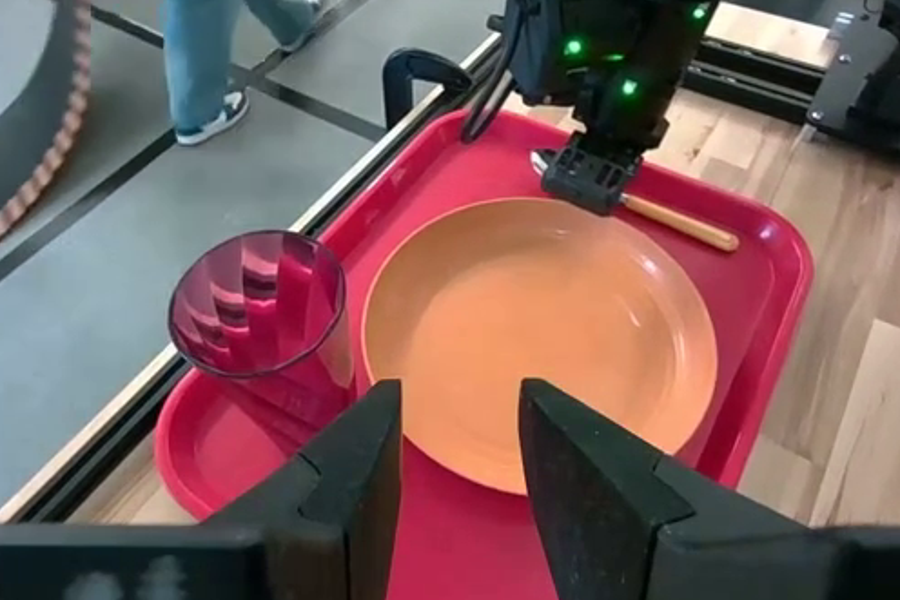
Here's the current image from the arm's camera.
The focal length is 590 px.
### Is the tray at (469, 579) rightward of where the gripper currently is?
Yes

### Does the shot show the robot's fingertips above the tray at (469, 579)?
Yes

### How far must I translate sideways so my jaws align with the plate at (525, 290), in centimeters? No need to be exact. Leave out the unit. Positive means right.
+8

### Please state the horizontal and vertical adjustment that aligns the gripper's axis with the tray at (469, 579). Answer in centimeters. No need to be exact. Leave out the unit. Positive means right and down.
(+2, +23)

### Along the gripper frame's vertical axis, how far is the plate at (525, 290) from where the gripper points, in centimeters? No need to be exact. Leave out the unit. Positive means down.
+10

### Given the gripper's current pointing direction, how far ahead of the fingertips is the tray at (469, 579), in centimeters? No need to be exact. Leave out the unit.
18

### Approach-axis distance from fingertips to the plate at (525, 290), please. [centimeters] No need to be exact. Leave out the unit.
36

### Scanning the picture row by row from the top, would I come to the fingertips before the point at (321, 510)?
Yes

